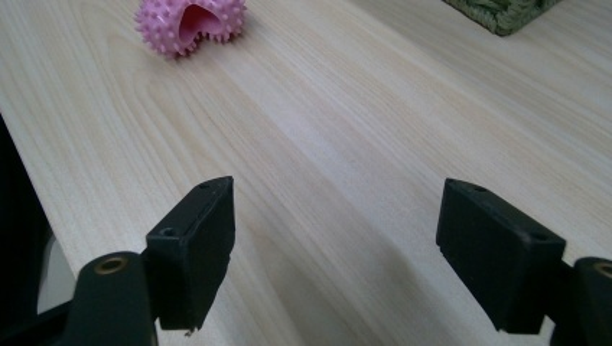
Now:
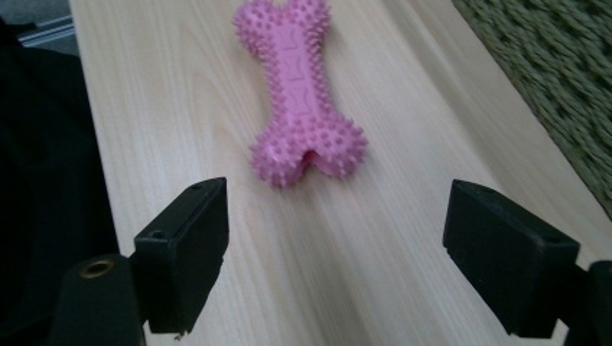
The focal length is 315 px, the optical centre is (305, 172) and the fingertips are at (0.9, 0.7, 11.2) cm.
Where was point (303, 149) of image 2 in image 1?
[184, 1]
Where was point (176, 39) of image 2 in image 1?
out of view
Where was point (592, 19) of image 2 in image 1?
out of view
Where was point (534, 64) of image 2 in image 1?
out of view
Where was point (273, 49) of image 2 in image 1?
out of view
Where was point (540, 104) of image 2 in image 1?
out of view
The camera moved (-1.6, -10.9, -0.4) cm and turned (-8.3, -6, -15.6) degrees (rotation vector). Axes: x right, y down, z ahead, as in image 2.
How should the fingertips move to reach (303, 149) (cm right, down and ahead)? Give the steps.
In image 1: (184, 1)
Lens distortion: small
Without the rotation = (184, 1) rotated by (8.3, 6, 15.6) degrees = (270, -82)
Shift in y = -82 − 149 = -231 px
Pixels from centre = -82 − 172 = -254 px
Depth = (focal length × move down − pixels from centre × move ahead) ÷ shift = (315 × (-10.9) − (-254) × (-0.4)) ÷ (-231) = (-3433.5 − 101.6) ÷ (-231) = -3535.1 ÷ (-231) = 15.3 cm
Right of the camera = (x − centre x) × depth ÷ focal length = (303 − 305) × 15.3 ÷ 315 = -0.1 cm
Down from the camera = (y − centre y) × depth ÷ focal length = (149 − 172) × 15.3 ÷ 315 = -1.1 cm
Offset = (right, down, depth) − fingertips = (-0.1, -1.1, 15.3) − (0.9, 0.7, 11.2) = (-1.0, -1.8, 4.1) cm
Between the fingers? no
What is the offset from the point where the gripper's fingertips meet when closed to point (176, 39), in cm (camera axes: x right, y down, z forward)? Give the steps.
In image 1: out of view, so can't triangulate
Depth by eye ≈ 21.1 cm
Right of the camera = (x − centre x) × depth ÷ focal length = (176 − 305) × 21.1 ÷ 315 = -8.6 cm
Down from the camera = (y − centre y) × depth ÷ focal length = (39 − 172) × 21.1 ÷ 315 = -8.9 cm
Offset = (right, down, depth) − fingertips = (-8.6, -8.9, 21.1) − (0.9, 0.7, 11.2) = (-9.5, -9.6, 9.9) cm
Between the fingers? no
